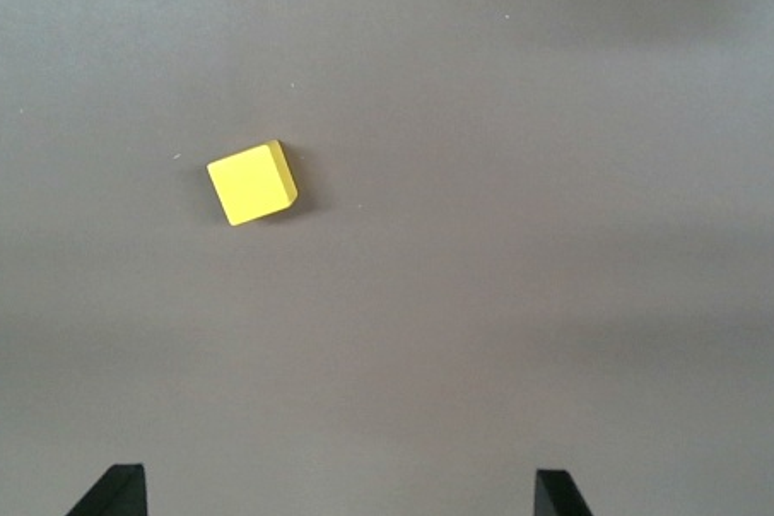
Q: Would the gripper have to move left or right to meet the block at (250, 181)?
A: left
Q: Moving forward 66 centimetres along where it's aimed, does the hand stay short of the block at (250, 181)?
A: No.
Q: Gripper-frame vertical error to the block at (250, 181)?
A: Up 6.8 centimetres.
